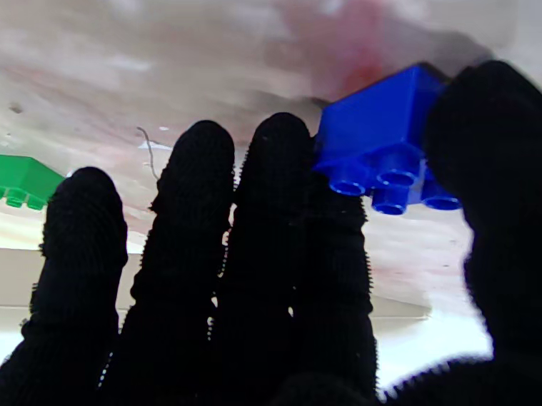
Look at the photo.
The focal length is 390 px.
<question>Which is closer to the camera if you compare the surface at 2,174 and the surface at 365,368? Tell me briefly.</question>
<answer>The nearer one is the surface at 365,368.</answer>
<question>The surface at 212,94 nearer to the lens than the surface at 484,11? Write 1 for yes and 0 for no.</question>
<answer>0</answer>
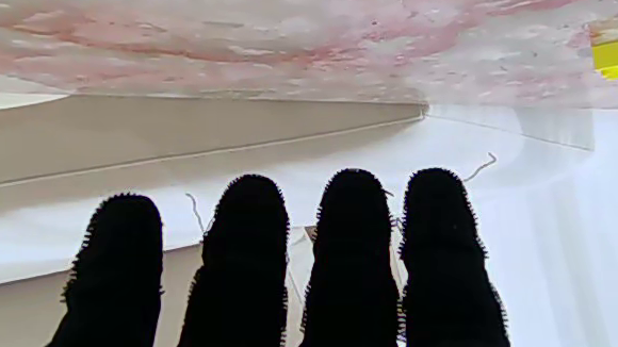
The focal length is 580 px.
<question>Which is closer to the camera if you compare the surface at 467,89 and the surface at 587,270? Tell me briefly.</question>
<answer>The nearer one is the surface at 467,89.</answer>
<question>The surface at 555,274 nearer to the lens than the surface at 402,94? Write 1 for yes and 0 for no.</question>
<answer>0</answer>
